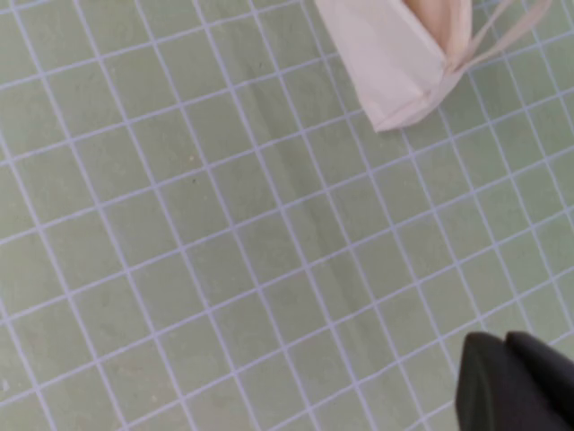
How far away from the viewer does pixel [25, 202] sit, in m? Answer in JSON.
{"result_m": 0.372}
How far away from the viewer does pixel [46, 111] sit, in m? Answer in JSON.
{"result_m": 0.381}
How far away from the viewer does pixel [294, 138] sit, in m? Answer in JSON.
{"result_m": 0.426}
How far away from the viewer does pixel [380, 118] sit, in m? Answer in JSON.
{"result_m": 0.421}
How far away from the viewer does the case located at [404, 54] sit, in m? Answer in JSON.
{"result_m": 0.367}
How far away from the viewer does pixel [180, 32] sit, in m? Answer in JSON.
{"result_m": 0.412}
